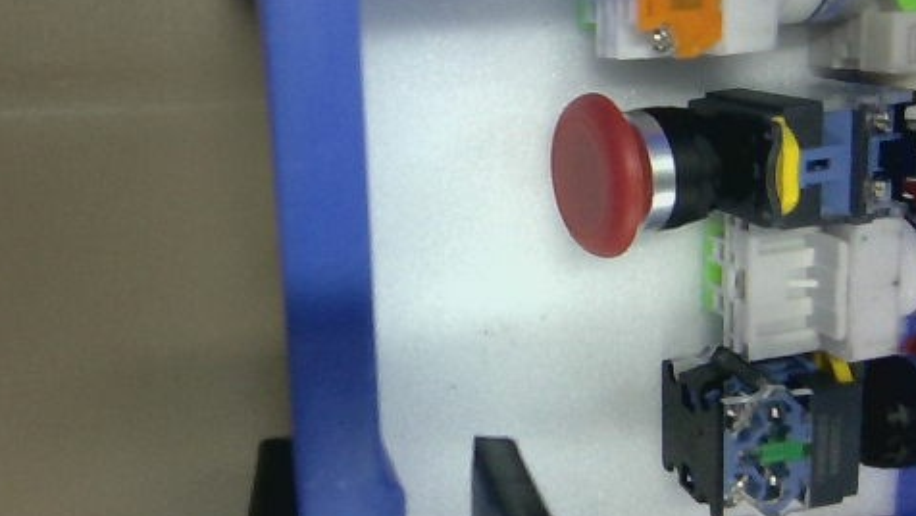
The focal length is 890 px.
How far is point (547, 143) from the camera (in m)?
0.228
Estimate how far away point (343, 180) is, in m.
0.112
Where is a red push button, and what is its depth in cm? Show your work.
Pixel: (610, 176)
Opposite edges: (602, 95), (602, 257)
Span in pixels = 257 - 95 = 162 px
Real span ~ 3.8 cm
Depth = focal length * real span / span in pixels = 890 * 3.8 / 162 = 20.9 cm
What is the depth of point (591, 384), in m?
0.243
